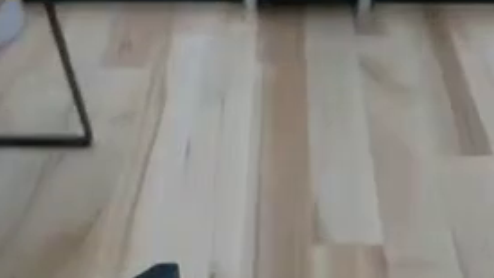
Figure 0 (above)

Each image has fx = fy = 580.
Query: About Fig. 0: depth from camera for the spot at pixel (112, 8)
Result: roughly 57.6 cm
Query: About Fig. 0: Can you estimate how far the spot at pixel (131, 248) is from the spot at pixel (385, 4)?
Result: roughly 35.3 cm
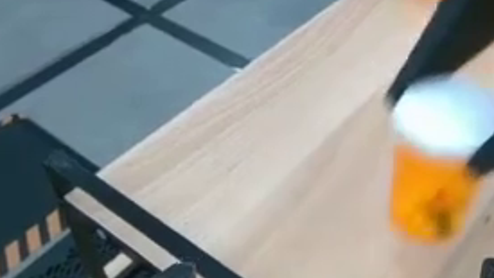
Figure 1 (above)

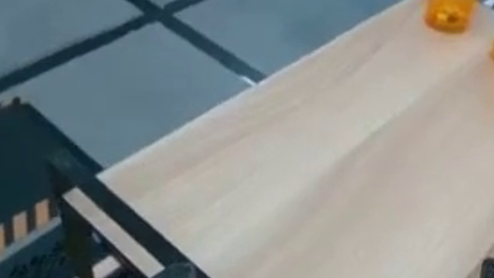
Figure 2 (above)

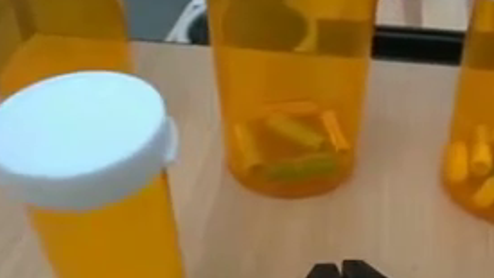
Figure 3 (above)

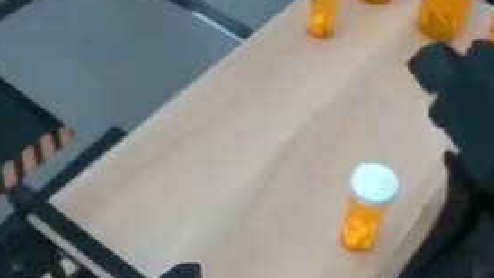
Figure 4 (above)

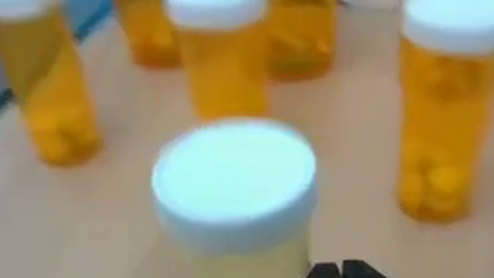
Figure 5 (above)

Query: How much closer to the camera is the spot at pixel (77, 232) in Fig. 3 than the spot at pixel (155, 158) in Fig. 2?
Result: 27.4 cm
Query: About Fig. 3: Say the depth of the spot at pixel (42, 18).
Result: roughly 14.7 cm
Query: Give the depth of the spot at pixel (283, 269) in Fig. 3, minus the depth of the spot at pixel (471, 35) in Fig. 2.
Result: -35.0 cm
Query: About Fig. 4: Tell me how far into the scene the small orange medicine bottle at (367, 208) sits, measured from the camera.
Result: roughly 32.5 cm
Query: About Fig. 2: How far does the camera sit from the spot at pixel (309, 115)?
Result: roughly 39.9 cm
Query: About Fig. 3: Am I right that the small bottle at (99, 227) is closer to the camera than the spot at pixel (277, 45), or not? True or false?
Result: true
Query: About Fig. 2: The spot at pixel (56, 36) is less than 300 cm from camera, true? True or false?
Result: true
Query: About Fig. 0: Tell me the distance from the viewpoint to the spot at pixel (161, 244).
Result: roughly 35.6 cm
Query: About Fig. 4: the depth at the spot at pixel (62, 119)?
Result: roughly 172.0 cm
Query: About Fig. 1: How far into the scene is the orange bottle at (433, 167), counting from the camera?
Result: roughly 23.8 cm
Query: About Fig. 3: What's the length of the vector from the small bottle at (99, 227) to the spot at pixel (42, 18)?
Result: roughly 7.9 cm
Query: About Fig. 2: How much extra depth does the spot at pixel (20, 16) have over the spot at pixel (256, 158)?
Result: roughly 188.4 cm
